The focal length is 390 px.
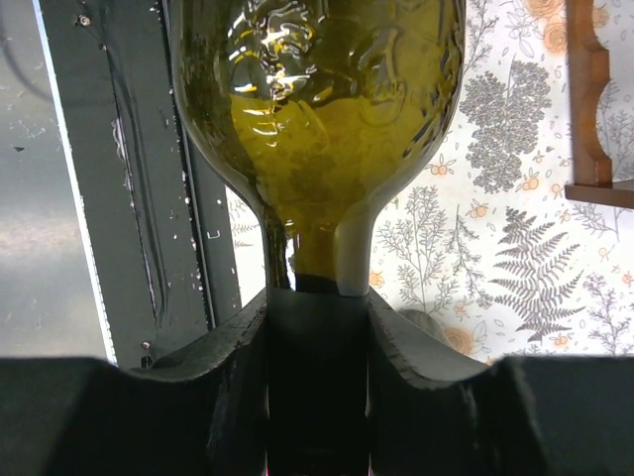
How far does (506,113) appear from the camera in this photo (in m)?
0.392

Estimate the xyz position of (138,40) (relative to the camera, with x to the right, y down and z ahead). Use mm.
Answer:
(-187, -206, 393)

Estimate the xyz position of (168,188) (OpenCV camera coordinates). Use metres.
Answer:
(-0.166, -0.058, 0.422)

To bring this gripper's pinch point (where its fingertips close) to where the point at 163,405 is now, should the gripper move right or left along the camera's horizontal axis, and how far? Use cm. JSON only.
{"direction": "left", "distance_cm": 1.8}

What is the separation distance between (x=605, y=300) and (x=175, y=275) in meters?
0.481

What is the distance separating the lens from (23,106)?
410 mm

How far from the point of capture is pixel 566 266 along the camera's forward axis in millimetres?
419

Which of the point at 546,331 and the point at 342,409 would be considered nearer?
the point at 342,409

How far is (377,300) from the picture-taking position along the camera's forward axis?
0.119 m

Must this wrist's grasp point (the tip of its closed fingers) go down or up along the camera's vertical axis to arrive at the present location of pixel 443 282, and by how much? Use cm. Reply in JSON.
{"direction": "down", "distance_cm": 2.5}

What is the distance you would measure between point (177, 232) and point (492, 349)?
0.380 metres

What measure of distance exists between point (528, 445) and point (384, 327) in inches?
2.49

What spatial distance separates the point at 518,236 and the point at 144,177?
0.410 m

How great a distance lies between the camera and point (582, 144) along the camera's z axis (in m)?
0.371

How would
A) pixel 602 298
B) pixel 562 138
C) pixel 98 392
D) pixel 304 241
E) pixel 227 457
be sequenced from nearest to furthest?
pixel 98 392
pixel 227 457
pixel 304 241
pixel 562 138
pixel 602 298

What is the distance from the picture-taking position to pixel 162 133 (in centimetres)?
41.1

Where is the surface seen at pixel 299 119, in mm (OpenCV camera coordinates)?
(-5, -31, 97)

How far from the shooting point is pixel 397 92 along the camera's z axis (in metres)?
0.100

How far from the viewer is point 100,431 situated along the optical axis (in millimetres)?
37

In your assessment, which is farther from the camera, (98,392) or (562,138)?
(562,138)

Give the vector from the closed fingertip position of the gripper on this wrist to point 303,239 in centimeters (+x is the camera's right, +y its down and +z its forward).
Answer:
(-0.3, -2.0, -3.8)

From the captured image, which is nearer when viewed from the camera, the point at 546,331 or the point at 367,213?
the point at 367,213

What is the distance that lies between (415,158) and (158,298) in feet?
1.341

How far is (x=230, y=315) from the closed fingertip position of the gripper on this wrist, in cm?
33.1

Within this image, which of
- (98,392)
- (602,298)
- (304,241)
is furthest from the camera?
(602,298)

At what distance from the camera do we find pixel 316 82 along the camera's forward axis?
0.309 feet

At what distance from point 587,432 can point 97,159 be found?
47.9cm
